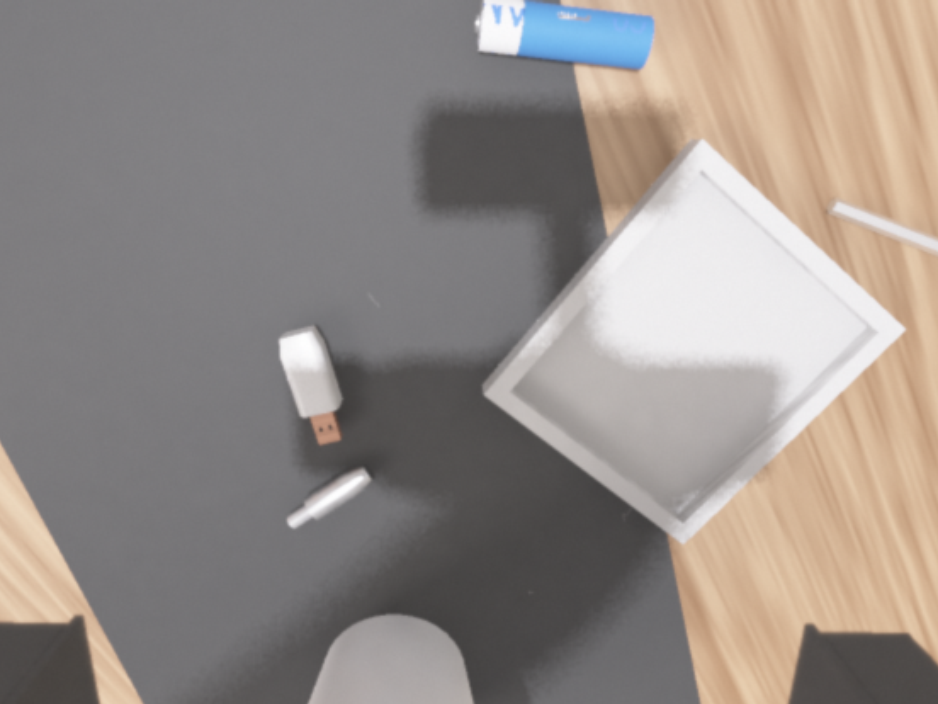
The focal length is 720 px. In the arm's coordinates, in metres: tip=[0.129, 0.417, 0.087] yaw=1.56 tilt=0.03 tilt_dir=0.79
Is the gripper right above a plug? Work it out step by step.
Plug: at (311, 381)
Spot straight below the gripper: (436, 347)
Offset right in the image ≈ -0.042 m
Offset up in the image ≈ -0.008 m
Image right, in the arm's axes = (cos(yaw), sin(yaw)) = (cos(1.56), sin(1.56)) = (0.011, 1.000)
Image up, in the arm's axes = (-sin(yaw), cos(yaw)) = (-1.000, 0.011)
Move = offset right * image right + offset up * image up = -0.042 * (0.011, 1.000) + (-0.008) * (-1.000, 0.011) = (0.008, -0.042) m
New position = tip + move = (0.129, 0.417) + (0.008, -0.042) = (0.137, 0.375) m
Distance to move = sqrt(0.008^2 + (-0.042)^2) = 0.043 m
Lined up (within 0.02 m)? 0.043 >= 0.02, so no
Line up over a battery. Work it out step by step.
Battery: at (565, 33)
Spot straight below the gripper: (436, 347)
Offset right in the image ≈ 0.037 m
Offset up in the image ≈ 0.098 m
Image right, in the arm's axes = (cos(yaw), sin(yaw)) = (cos(1.56), sin(1.56)) = (0.011, 1.000)
Image up, in the arm's axes = (-sin(yaw), cos(yaw)) = (-1.000, 0.011)
Move = offset right * image right + offset up * image up = 0.037 * (0.011, 1.000) + 0.098 * (-1.000, 0.011) = (-0.098, 0.038) m
New position = tip + move = (0.129, 0.417) + (-0.098, 0.038) = (0.031, 0.455) m
Distance to move = sqrt((-0.098)^2 + 0.038^2) = 0.105 m
Lined up to begin with (within 0.02 m)? 0.105 >= 0.02, so no
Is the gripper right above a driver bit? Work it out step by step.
Driver bit: at (906, 233)
Spot straight below the gripper: (436, 347)
Offset right in the image ≈ 0.155 m
Offset up in the image ≈ 0.042 m
Image right, in the arm's axes = (cos(yaw), sin(yaw)) = (cos(1.56), sin(1.56)) = (0.011, 1.000)
Image up, in the arm's axes = (-sin(yaw), cos(yaw)) = (-1.000, 0.011)
Move = offset right * image right + offset up * image up = 0.155 * (0.011, 1.000) + 0.042 * (-1.000, 0.011) = (-0.040, 0.155) m
New position = tip + move = (0.129, 0.417) + (-0.040, 0.155) = (0.089, 0.572) m
Distance to move = sqrt((-0.040)^2 + 0.155^2) = 0.160 m
Lined up (within 0.02 m)? 0.160 >= 0.02, so no
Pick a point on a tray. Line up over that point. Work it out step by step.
Tray: at (690, 346)
Spot straight below the gripper: (436, 347)
Offset right in the image ≈ 0.089 m
Offset up in the image ≈ 0.003 m
Image right, in the arm's axes = (cos(yaw), sin(yaw)) = (cos(1.56), sin(1.56)) = (0.011, 1.000)
Image up, in the arm's axes = (-sin(yaw), cos(yaw)) = (-1.000, 0.011)
Move = offset right * image right + offset up * image up = 0.089 * (0.011, 1.000) + 0.003 * (-1.000, 0.011) = (-0.002, 0.089) m
New position = tip + move = (0.129, 0.417) + (-0.002, 0.089) = (0.127, 0.506) m
Distance to move = sqrt((-0.002)^2 + 0.089^2) = 0.089 m
Lined up to begin with (within 0.02 m)? 0.089 >= 0.02, so no
